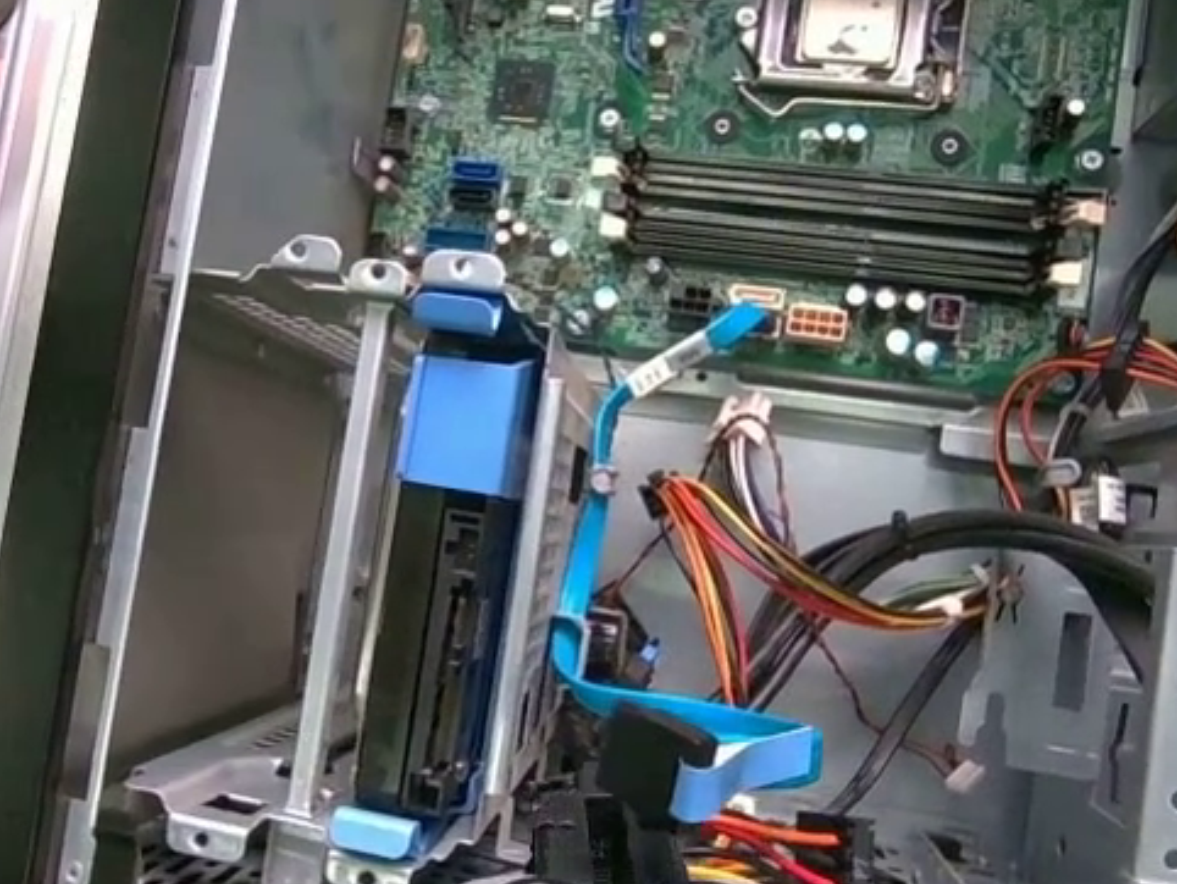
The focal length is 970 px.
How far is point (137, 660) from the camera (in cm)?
23.5
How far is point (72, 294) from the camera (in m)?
0.195
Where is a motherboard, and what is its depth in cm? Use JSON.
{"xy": [814, 94], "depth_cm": 33.2}
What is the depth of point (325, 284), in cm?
21.2
